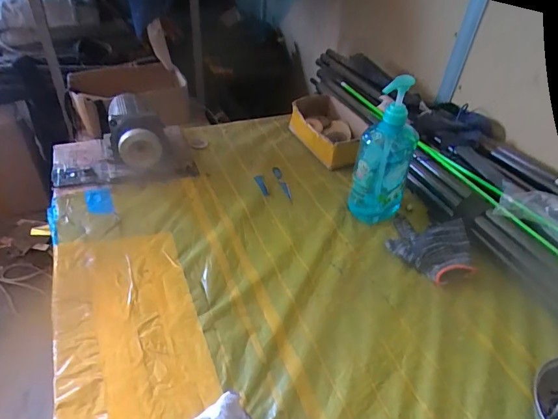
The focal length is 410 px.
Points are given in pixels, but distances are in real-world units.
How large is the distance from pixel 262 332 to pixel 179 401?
0.135 metres

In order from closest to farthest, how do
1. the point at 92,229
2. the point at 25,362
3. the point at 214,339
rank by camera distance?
the point at 214,339, the point at 92,229, the point at 25,362

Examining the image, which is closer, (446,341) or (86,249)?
(446,341)

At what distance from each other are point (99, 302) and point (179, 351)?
14.1cm

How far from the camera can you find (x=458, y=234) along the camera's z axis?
2.210 feet

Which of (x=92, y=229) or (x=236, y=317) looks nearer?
(x=236, y=317)

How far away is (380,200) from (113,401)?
507 mm

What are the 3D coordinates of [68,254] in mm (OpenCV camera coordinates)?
(-323, 69, 624)

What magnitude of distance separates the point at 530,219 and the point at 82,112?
111.5 cm

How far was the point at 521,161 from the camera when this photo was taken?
819 mm

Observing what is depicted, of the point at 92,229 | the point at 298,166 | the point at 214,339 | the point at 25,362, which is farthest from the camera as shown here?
the point at 25,362

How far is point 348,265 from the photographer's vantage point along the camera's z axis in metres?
0.656

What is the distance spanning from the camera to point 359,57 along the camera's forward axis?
116.4cm

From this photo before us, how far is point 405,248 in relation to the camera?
666mm

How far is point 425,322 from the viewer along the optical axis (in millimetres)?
581

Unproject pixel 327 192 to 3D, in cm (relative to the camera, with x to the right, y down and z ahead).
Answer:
(9.6, -3.3, 80.4)

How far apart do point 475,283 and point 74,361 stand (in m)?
0.571

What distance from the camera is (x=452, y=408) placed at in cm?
49.2

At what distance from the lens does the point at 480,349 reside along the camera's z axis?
0.550 m

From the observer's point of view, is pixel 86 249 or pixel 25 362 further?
pixel 25 362

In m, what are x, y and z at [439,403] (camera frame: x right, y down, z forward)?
(0.197, 0.237, 0.498)

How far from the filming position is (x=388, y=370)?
1.729ft

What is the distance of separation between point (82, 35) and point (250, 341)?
1.287 meters
